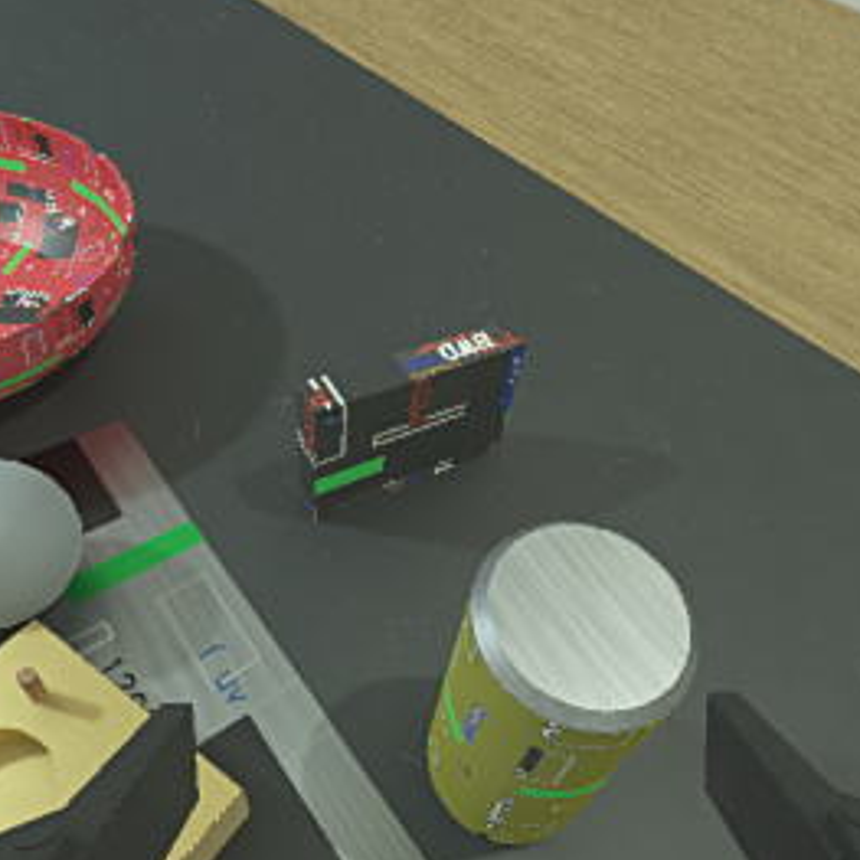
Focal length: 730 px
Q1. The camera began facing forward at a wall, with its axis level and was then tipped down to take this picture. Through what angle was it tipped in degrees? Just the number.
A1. 47

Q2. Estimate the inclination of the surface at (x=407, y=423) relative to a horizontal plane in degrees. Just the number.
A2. 90

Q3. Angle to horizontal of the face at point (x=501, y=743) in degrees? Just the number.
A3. 90

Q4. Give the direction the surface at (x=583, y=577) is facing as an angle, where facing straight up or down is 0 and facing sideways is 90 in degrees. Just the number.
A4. 0

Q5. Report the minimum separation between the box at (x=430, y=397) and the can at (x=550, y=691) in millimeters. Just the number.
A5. 107

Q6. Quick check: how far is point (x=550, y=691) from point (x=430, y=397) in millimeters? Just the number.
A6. 176

